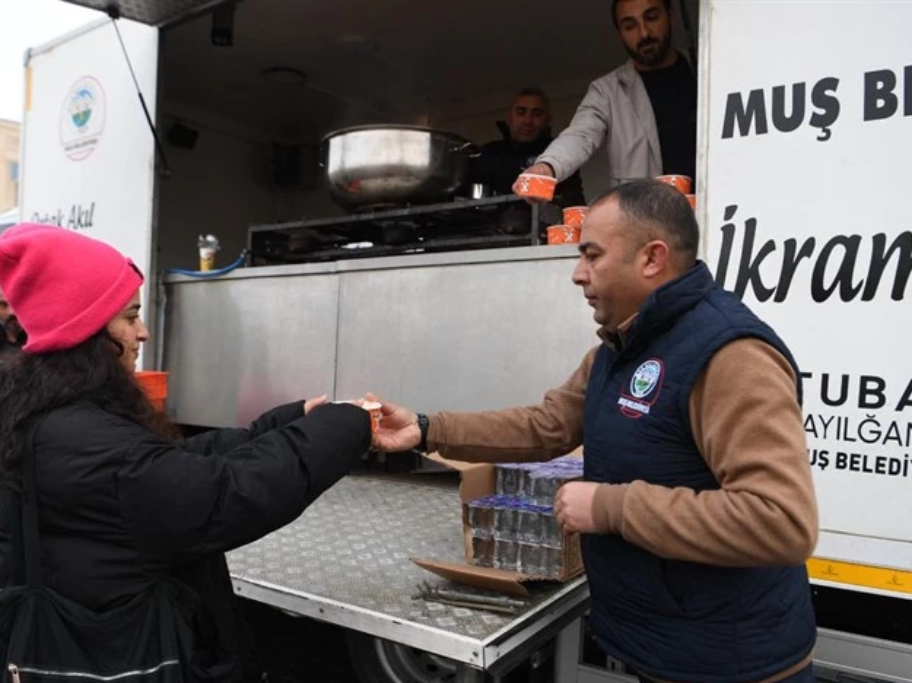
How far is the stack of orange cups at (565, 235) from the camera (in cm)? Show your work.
Edge pixels: (546, 235), (579, 235)
Real size ≈ 13.6 cm
Size in the image = 579 - 546 = 33 px
Focal length ≈ 740 px
Distance from the camera = focal length · real size / size in the image = 740 · 13.6 / 33 = 305.0 cm
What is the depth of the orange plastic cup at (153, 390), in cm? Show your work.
Edge pixels: (158, 370), (158, 410)
Real size ≈ 21.6 cm
Size in the image = 410 - 370 = 40 px
Distance from the camera = focal length · real size / size in the image = 740 · 21.6 / 40 = 399.6 cm
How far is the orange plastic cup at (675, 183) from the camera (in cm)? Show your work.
Edge pixels: (661, 176), (692, 193)
Real size ≈ 13.1 cm
Size in the image = √((692 - 661)² + (193 - 176)²) = 35 px
Distance from the camera = focal length · real size / size in the image = 740 · 13.1 / 35 = 277.0 cm
